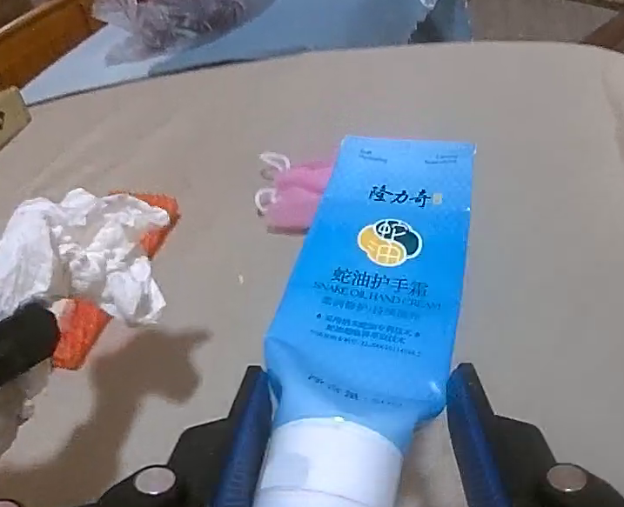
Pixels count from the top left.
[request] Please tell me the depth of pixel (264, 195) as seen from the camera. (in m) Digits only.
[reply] 0.335
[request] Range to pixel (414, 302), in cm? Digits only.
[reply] 13.7
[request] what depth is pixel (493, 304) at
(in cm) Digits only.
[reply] 23.1
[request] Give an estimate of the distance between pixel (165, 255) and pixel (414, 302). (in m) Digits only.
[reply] 0.220
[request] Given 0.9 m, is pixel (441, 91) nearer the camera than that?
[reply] Yes
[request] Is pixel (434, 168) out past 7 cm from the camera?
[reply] Yes
